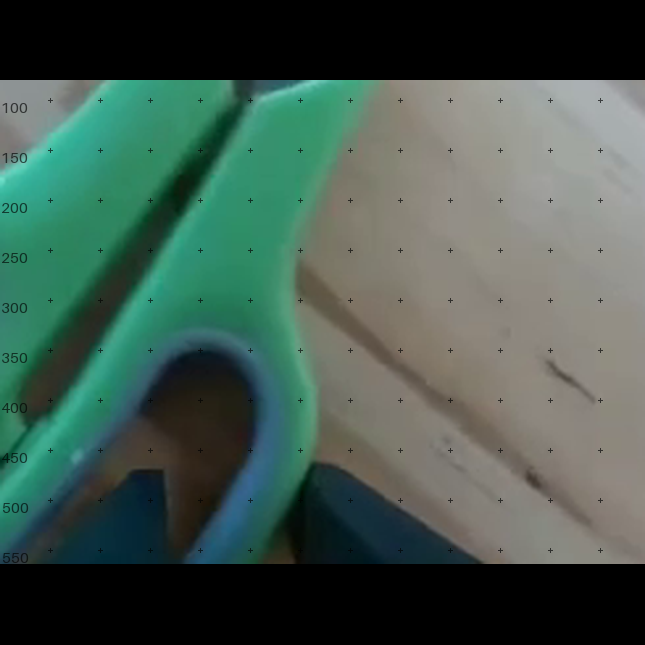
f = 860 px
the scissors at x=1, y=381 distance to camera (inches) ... 3.4
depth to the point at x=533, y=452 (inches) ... 4.4
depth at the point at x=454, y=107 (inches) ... 4.2
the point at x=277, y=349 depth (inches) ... 3.7
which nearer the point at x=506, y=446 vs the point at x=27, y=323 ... point at x=27, y=323
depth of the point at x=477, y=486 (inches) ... 4.3
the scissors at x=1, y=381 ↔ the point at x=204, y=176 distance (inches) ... 1.2
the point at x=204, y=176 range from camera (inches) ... 3.7
